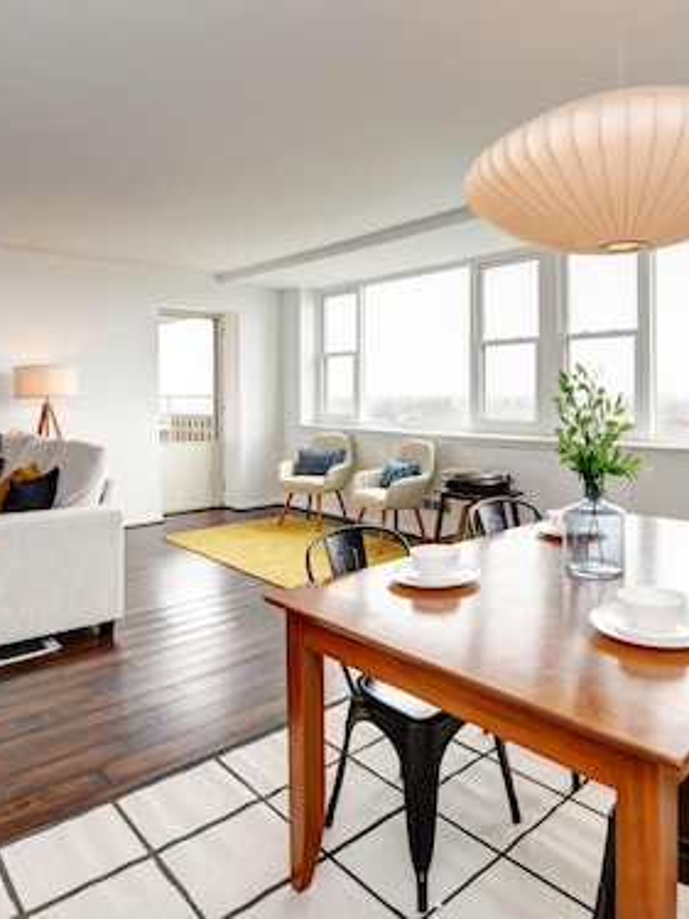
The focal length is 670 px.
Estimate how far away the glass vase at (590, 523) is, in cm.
179.4
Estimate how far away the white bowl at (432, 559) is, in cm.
169.9
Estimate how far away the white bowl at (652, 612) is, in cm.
130.6
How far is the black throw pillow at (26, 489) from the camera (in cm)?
326.4
